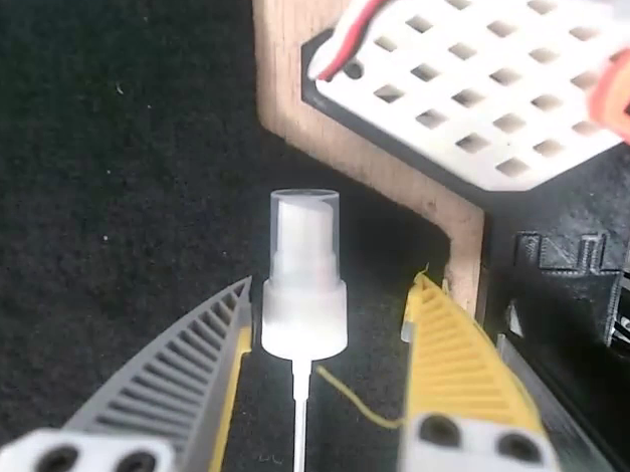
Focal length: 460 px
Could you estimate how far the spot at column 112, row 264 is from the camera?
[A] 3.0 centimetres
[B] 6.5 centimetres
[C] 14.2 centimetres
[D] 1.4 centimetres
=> C
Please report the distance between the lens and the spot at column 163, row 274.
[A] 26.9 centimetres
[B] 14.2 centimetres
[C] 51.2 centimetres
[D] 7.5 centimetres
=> B
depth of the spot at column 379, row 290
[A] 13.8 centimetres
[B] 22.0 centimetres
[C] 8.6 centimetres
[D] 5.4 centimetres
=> A
